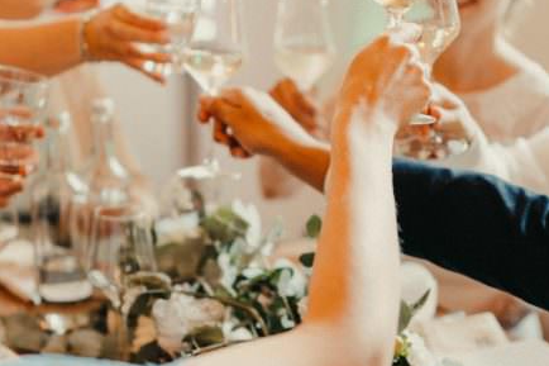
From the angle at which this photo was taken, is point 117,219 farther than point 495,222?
Yes

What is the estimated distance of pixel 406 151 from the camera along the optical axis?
1794mm

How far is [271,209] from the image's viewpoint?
3728mm

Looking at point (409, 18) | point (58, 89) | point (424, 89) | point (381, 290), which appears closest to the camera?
point (381, 290)

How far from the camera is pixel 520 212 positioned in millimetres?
1378

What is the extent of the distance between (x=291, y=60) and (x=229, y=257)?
0.69 metres

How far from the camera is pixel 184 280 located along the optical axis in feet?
5.93

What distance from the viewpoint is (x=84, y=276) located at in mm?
2093

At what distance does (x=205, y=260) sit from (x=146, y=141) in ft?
8.48

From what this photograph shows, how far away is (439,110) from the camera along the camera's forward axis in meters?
1.40

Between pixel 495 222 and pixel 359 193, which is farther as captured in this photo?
pixel 495 222

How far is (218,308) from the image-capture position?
4.94 feet

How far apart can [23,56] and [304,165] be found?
933 millimetres

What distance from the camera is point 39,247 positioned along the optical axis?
2.07m

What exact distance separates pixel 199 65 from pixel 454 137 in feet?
1.36

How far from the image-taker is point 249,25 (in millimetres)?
3631

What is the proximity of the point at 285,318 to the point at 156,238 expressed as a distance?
0.47 meters

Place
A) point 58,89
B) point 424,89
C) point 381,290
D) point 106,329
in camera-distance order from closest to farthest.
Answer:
1. point 381,290
2. point 424,89
3. point 106,329
4. point 58,89

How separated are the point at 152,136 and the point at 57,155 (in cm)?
200

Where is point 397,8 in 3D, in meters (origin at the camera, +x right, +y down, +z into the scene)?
(0.15, -0.21, 1.34)

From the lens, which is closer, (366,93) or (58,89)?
(366,93)

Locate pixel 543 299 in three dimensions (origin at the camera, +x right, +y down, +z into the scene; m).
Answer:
(0.33, 0.14, 1.36)

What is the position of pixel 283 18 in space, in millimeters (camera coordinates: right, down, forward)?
(20, -343, 2350)
